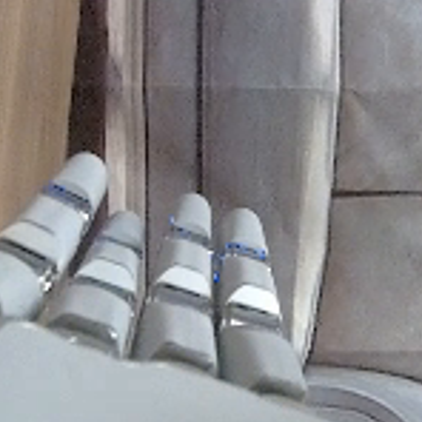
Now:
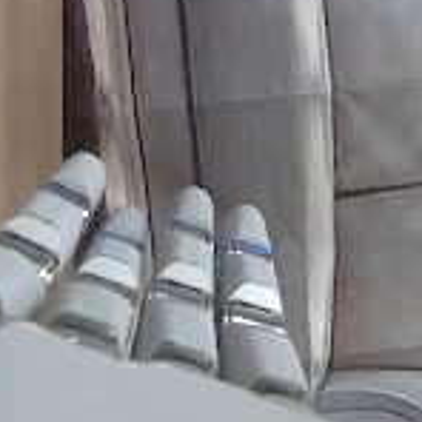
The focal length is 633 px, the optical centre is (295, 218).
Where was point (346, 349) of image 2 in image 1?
[327, 346]
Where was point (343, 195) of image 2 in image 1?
[340, 194]
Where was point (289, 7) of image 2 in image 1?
[307, 2]
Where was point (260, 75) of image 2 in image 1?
[271, 65]
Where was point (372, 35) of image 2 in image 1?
[385, 40]
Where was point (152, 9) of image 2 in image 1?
out of view
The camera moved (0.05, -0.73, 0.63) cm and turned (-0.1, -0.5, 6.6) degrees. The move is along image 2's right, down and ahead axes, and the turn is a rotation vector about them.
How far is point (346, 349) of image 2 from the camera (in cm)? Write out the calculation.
In image 1: (327, 346)
Lens distortion: small, but non-square pixels can throw off triangulation
Depth ≈ 58.6 cm
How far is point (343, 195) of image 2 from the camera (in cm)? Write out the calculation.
In image 1: (340, 194)
Lens distortion: small
With the camera's turn undone = (340, 194) rotated by (0.1, 0.5, -6.6) degrees = (342, 188)
Parallax in y = 188 − 195 = -7 px, too small to triangulate
Depth ≈ 58.1 cm
